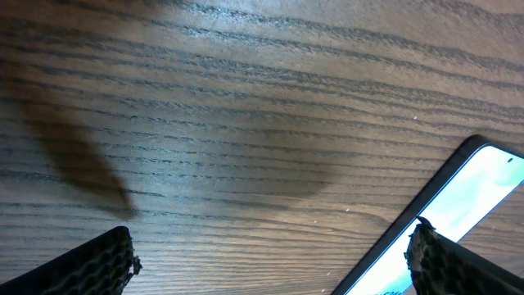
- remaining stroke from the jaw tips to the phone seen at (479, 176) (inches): 2.4
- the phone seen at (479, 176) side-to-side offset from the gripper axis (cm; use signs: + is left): -12.9
